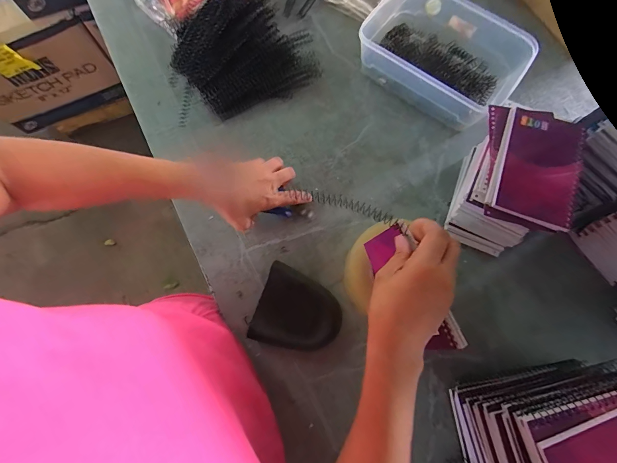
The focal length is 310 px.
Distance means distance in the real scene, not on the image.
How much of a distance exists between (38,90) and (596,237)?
168.1 cm

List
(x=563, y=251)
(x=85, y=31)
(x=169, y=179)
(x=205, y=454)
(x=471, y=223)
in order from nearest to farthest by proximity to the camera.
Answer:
(x=205, y=454) → (x=169, y=179) → (x=471, y=223) → (x=563, y=251) → (x=85, y=31)

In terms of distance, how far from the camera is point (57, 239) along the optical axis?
133.1 cm

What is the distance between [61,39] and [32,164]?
1103 millimetres

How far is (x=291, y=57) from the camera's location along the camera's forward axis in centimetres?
48.9

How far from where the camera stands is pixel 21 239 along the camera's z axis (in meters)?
1.33

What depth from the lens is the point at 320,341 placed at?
381 mm

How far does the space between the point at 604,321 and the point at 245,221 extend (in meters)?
0.49

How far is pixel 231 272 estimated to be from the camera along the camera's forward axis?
423 mm

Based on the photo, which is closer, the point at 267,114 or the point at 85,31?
the point at 267,114

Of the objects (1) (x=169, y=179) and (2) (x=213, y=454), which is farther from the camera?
(1) (x=169, y=179)

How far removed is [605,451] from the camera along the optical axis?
243 mm

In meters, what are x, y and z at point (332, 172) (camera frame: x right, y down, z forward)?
(0.037, -0.090, 0.467)

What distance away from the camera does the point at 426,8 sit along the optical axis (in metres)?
0.51

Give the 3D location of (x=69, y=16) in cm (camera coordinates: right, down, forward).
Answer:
(-77.2, -69.4, 99.4)

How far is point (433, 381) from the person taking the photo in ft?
1.27

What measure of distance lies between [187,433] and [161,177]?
0.812ft

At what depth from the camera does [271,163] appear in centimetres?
40.9

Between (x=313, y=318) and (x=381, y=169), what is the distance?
0.24 m

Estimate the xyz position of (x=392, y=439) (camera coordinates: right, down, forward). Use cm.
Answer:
(6.5, 16.1, 23.9)

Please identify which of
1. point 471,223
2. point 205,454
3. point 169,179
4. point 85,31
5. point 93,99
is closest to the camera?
point 205,454

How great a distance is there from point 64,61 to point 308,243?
1.26m

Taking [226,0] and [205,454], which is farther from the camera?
[226,0]
